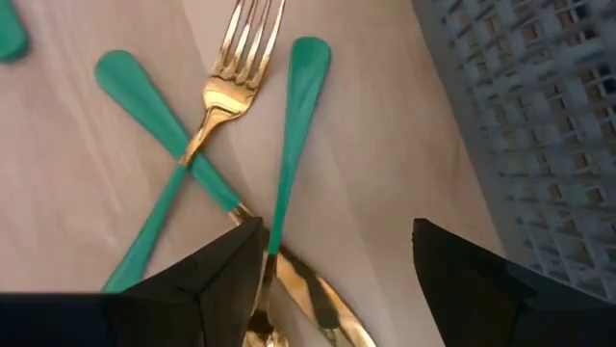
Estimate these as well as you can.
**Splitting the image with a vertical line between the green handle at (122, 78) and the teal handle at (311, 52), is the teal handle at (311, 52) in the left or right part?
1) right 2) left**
1)

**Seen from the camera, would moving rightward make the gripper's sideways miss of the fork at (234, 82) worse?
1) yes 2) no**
1)

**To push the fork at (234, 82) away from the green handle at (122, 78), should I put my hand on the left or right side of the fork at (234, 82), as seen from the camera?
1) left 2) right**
1)

